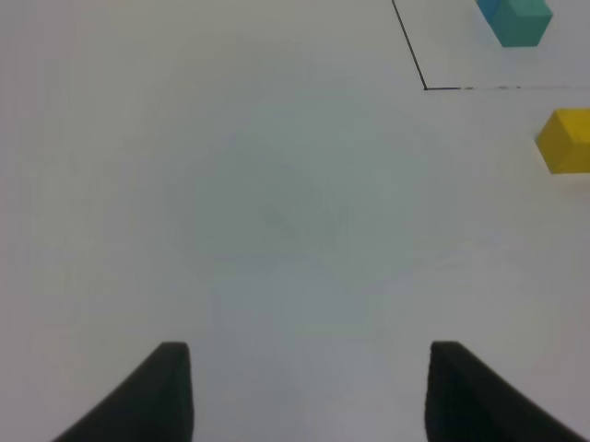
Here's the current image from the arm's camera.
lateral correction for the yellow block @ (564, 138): Right 22cm.
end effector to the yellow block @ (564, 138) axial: 36cm.
